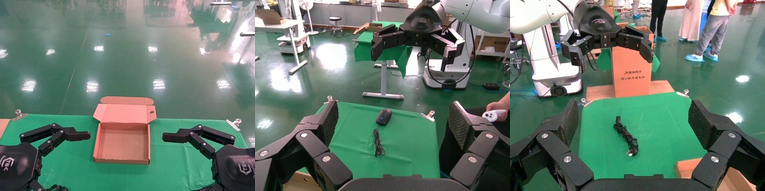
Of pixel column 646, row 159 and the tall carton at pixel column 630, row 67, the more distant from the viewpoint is the tall carton at pixel column 630, row 67.
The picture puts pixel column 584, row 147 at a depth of 72 centimetres.
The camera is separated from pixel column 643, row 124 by 84 centimetres.
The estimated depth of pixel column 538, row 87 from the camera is 209 centimetres.
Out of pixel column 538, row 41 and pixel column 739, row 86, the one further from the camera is pixel column 739, row 86.
